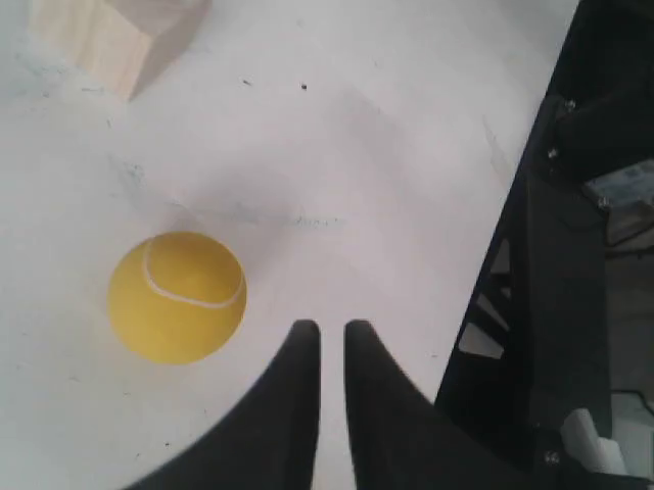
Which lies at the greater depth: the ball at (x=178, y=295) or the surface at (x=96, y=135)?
the surface at (x=96, y=135)
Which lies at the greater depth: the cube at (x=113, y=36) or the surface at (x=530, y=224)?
the surface at (x=530, y=224)
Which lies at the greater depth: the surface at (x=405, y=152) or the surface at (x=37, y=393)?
the surface at (x=405, y=152)
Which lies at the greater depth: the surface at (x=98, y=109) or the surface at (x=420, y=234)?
the surface at (x=420, y=234)
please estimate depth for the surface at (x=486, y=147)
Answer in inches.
16.2 inches
